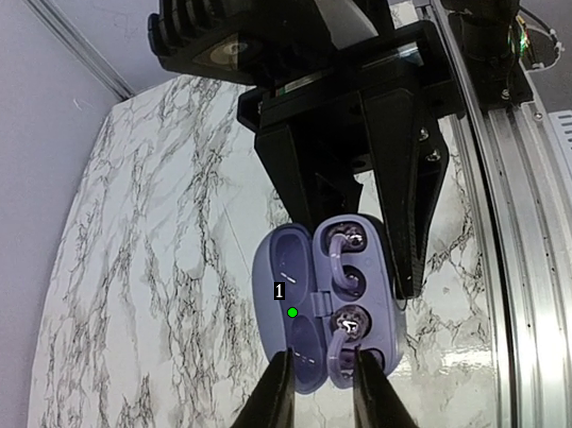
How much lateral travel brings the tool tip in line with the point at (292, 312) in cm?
Left: 1.1 cm.
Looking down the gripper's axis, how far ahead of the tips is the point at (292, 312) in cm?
2.6 cm.
